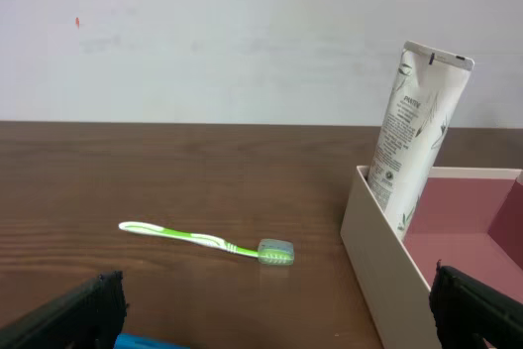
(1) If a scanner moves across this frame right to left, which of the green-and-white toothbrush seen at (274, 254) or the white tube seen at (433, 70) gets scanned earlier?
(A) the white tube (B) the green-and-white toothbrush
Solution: (A) the white tube
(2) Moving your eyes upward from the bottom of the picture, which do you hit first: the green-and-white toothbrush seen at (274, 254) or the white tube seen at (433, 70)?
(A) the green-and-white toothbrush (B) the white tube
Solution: (A) the green-and-white toothbrush
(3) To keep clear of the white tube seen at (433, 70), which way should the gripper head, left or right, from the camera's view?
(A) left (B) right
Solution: (A) left
